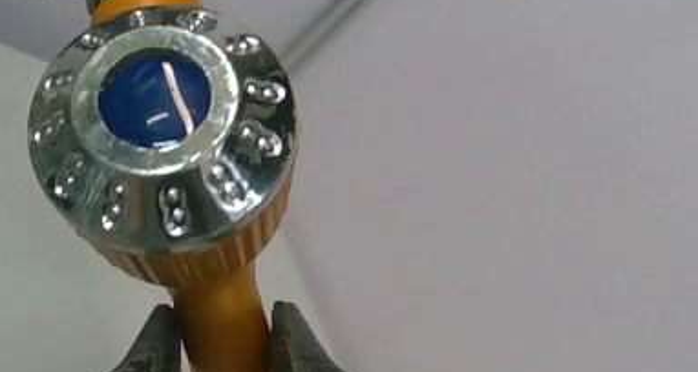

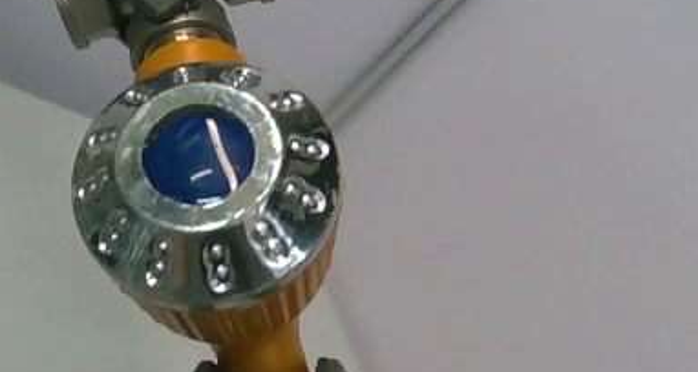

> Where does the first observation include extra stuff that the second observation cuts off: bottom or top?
bottom
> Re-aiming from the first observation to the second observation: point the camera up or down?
up
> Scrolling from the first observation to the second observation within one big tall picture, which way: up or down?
up
